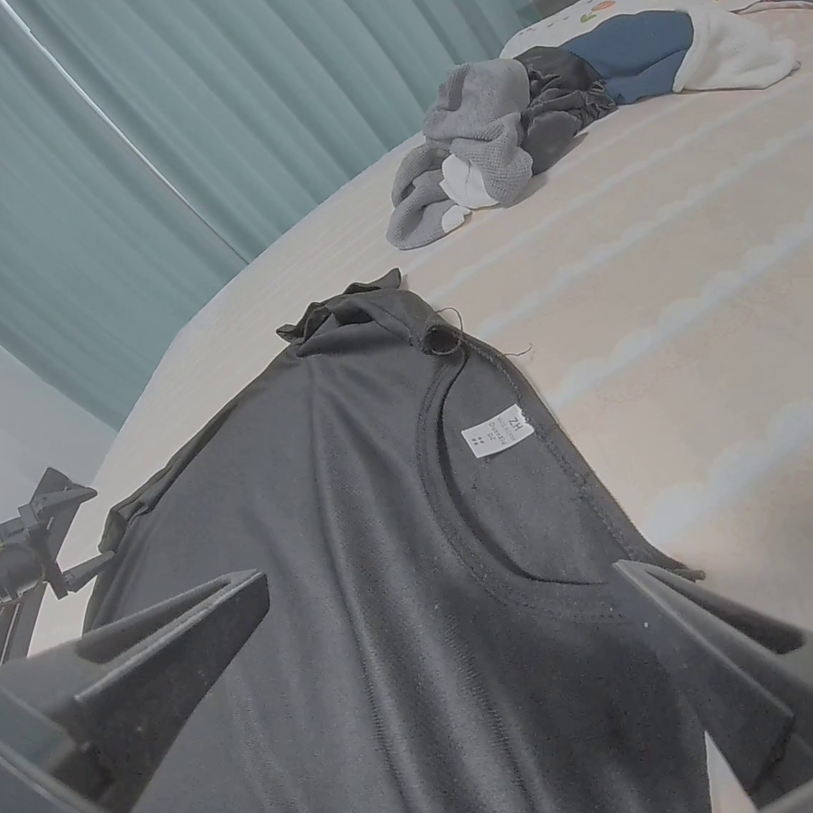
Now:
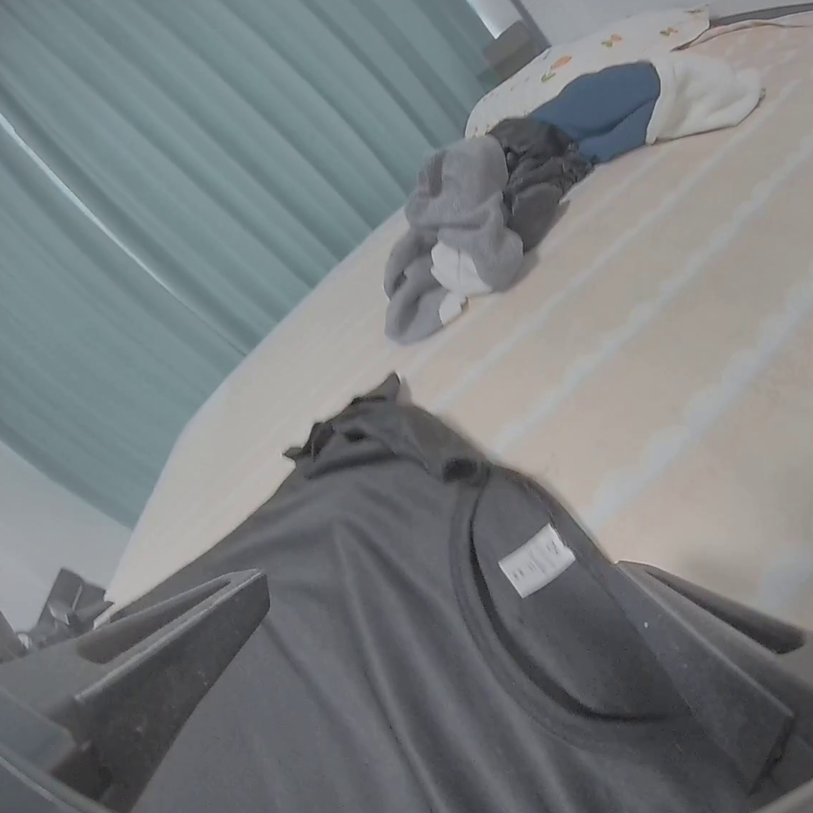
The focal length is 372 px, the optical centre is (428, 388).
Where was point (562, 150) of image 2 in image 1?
[588, 84]
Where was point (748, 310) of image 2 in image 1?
[736, 239]
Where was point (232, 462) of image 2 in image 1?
[222, 357]
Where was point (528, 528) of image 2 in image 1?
[495, 404]
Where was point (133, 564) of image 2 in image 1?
[116, 462]
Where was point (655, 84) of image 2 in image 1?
[689, 34]
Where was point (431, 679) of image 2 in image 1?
[382, 537]
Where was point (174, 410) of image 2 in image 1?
[170, 315]
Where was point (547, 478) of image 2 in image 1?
[521, 362]
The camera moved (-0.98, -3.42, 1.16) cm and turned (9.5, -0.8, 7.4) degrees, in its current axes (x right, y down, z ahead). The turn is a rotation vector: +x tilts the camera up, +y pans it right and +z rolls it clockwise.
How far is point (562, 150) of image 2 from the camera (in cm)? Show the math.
In image 1: (588, 84)
Lens distortion: too large to triangulate
Depth by eye ≈ 39.1 cm
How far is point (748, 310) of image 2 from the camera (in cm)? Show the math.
In image 1: (736, 239)
Lens distortion: too large to triangulate
Depth by eye ≈ 16.1 cm
